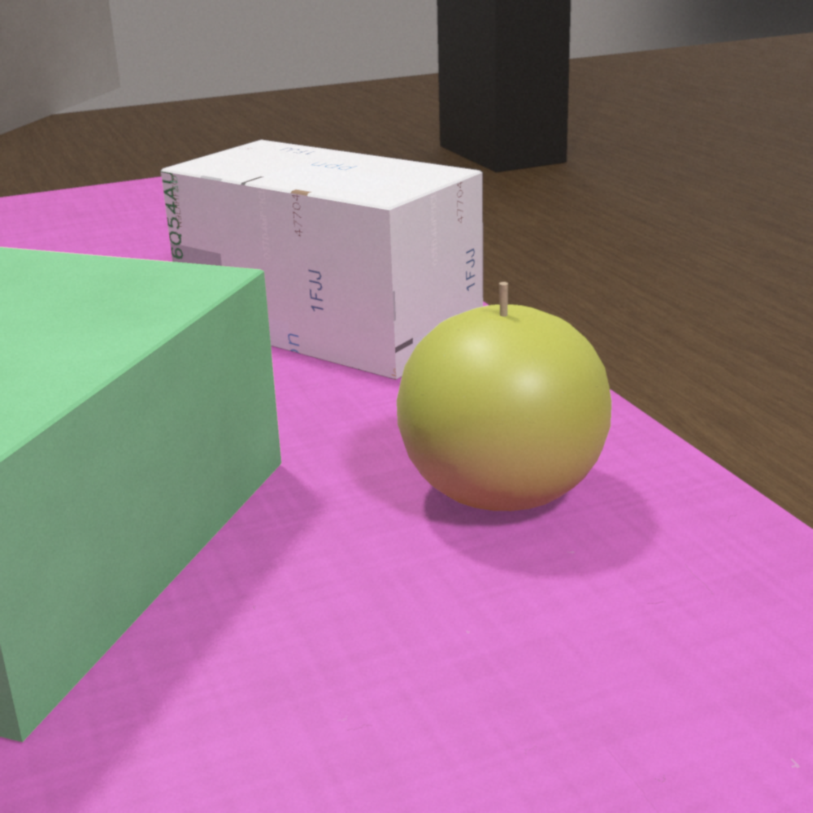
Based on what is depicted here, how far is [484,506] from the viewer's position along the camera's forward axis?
35.2 cm

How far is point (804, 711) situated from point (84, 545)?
182mm

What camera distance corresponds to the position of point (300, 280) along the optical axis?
472 mm

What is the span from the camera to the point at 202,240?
499 millimetres

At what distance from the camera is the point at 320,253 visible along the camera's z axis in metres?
0.460

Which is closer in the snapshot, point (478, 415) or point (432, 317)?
point (478, 415)

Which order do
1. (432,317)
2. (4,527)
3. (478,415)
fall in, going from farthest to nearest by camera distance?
(432,317)
(478,415)
(4,527)

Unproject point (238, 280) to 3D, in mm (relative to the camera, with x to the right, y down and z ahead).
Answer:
(-52, -39, 359)

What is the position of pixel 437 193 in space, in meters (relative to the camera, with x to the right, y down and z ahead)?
(0.012, -0.084, 0.454)

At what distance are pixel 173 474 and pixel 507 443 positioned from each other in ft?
0.316

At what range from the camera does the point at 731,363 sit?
85.48 inches

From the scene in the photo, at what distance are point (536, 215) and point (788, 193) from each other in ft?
2.386

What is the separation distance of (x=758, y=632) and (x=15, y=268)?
25.6 centimetres

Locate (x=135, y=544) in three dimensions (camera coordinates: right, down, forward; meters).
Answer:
(-0.074, 0.038, 0.314)

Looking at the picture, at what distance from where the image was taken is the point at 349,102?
461.8 centimetres

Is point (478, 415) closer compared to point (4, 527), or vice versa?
point (4, 527)

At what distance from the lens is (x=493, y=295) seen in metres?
2.547

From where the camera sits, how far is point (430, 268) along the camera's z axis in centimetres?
46.2

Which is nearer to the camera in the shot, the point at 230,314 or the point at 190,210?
the point at 230,314

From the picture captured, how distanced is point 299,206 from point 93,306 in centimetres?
13.4

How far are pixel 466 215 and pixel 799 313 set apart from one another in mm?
2074

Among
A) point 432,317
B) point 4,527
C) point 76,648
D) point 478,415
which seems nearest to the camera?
point 4,527

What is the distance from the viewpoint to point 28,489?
267 mm
